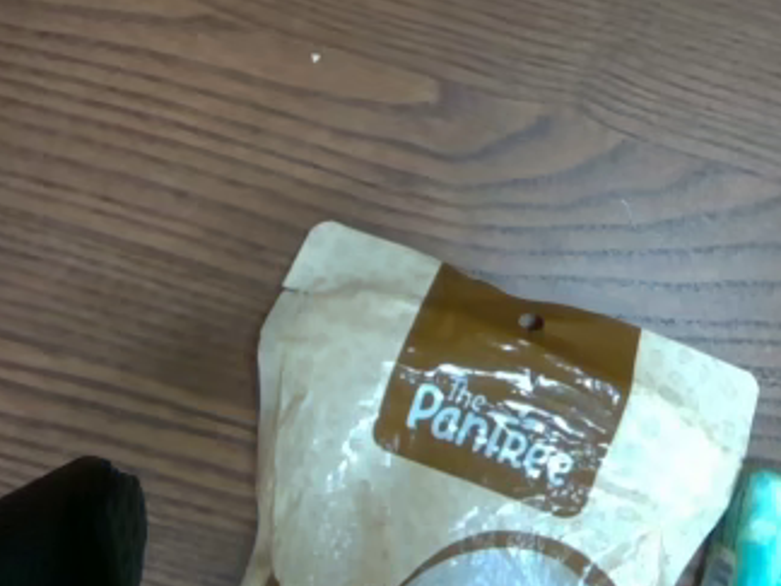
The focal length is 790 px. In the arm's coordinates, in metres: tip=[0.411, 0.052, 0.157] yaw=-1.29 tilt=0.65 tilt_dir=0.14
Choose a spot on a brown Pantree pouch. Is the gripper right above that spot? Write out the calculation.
Brown Pantree pouch: at (502, 440)
Going straight down, the gripper lands at: (456, 429)
Gap right in the picture ≈ 0.013 m
Gap up in the picture ≈ -0.004 m
Picture right, in the arm's axes = (cos(yaw), sin(yaw)) = (cos(-1.29), sin(-1.29)) = (0.277, -0.961)
Picture up, in the arm's axes = (-sin(yaw), cos(yaw)) = (0.961, 0.277)
Move = gap right · picture right + gap up · picture up = 0.013 · (0.277, -0.961) + (-0.004) · (0.961, 0.277) = (0.000, -0.014) m
Goal = tip + move = (0.411, 0.052) + (0.000, -0.014) = (0.411, 0.038) m
Distance to move = √(0.000² + (-0.014)²) = 0.014 m
Lined up (within 0.02 m)? 0.014 < 0.02, so yes
